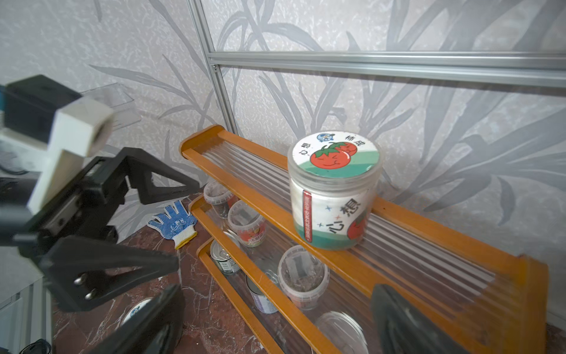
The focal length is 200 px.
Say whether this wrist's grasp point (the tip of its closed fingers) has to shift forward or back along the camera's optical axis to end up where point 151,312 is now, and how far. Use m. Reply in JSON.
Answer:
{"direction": "back", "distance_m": 0.021}

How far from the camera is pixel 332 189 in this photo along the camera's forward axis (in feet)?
0.52

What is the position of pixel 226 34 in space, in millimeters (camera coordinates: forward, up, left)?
(620, 418, 157)

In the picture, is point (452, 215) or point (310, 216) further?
point (452, 215)

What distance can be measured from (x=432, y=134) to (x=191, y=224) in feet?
2.21

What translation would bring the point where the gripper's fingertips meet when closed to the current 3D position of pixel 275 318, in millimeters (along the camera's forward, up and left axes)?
(331, -229, 2)

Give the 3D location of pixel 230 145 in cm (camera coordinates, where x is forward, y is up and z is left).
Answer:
(41.0, 6.3, 9.5)

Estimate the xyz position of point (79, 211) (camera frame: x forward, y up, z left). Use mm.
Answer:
(174, -27, 173)

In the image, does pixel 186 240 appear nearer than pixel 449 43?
No

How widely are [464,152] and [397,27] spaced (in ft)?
0.77

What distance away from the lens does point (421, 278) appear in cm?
17.7

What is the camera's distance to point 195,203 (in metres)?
0.48

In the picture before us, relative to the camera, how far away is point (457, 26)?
287mm

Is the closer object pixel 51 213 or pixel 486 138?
pixel 51 213

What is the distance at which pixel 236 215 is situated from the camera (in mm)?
370

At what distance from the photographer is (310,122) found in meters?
0.57

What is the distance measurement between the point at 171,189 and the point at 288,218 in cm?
15.2

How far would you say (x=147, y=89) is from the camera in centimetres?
62.7

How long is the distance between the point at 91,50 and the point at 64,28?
5.6cm

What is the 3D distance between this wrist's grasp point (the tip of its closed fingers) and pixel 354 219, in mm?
112

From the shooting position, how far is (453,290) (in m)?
0.17

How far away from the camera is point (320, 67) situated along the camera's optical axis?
42.2 cm

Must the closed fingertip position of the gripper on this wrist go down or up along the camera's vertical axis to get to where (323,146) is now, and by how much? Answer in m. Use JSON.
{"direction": "up", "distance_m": 0.079}

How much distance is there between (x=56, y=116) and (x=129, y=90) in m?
0.60

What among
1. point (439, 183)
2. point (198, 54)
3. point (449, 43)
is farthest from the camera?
point (198, 54)

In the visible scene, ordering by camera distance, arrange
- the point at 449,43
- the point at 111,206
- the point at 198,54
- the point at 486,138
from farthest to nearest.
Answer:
the point at 198,54 → the point at 486,138 → the point at 449,43 → the point at 111,206

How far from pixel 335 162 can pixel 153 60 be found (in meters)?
0.70
